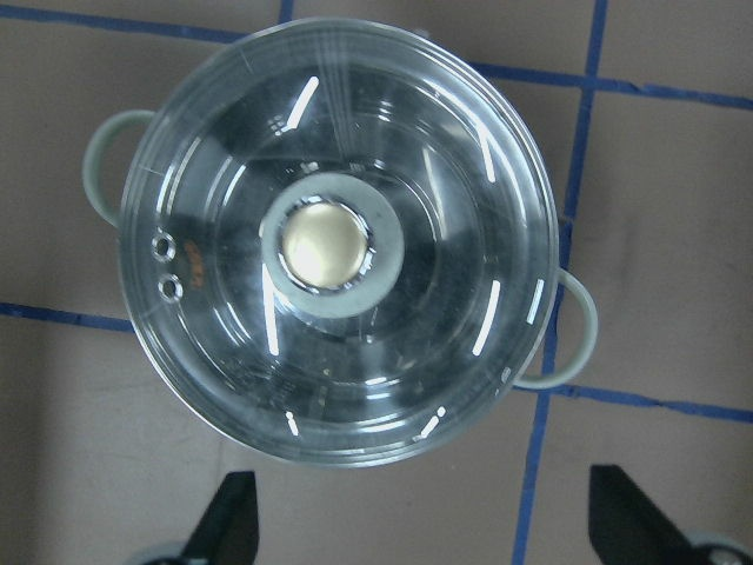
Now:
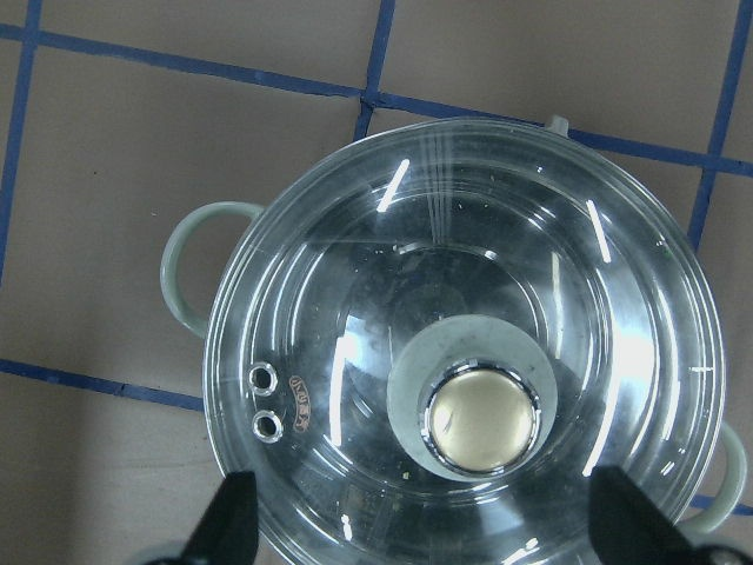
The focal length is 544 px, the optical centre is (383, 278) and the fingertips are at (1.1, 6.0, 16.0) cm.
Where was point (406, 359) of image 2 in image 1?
[273, 207]
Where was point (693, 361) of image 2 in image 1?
[526, 212]
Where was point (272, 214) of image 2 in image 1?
[166, 115]
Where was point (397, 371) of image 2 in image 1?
[269, 221]
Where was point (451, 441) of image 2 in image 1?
[300, 261]
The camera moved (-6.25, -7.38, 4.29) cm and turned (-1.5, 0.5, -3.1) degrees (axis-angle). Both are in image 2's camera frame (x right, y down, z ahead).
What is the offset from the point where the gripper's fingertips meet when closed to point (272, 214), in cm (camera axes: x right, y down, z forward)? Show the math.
In image 1: (166, 115)
Lens distortion: small
Without the rotation = (166, 115) rotated by (1.5, -0.5, 3.1) degrees = (168, 87)
Parallax in y = 87 - 214 = -127 px
Pixels from centre = 87 - 278 = -191 px
Depth = (focal length · move down - pixels from centre · move ahead) / parallax = (544 · (-7.38) - (-191) · 4.29) / (-127) = (-4014.72 - (-819.39)) / (-127) = -3195.33 / (-127) = 25.2 cm
Right of the camera = (x - centre x) · depth / focal length = (272 - 383) · 25.2 / 544 = -5.1 cm
Down from the camera = (y - centre y) · depth / focal length = (214 - 278) · 25.2 / 544 = -3.0 cm
Offset = (right, down, depth) - fingertips = (-5.1, -3.0, 25.2) - (1.1, 6.0, 16.0) = (-6.2, -9.0, 9.2) cm
Between the fingers? no
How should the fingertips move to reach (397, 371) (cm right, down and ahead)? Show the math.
In image 1: (269, 221)
Lens distortion: small
Without the rotation = (269, 221) rotated by (1.5, -0.5, 3.1) degrees = (267, 200)
Parallax in y = 200 - 371 = -171 px
Pixels from centre = 200 - 278 = -78 px
Depth = (focal length · move down - pixels from centre · move ahead) / parallax = (544 · (-7.38) - (-78) · 4.29) / (-171) = (-4014.72 - (-334.62)) / (-171) = -3680.1 / (-171) = 21.5 cm
Right of the camera = (x - centre x) · depth / focal length = (397 - 383) · 21.5 / 544 = 0.6 cm
Down from the camera = (y - centre y) · depth / focal length = (371 - 278) · 21.5 / 544 = 3.7 cm
Offset = (right, down, depth) - fingertips = (0.6, 3.7, 21.5) - (1.1, 6.0, 16.0) = (-0.5, -2.3, 5.5) cm
Between the fingers? no
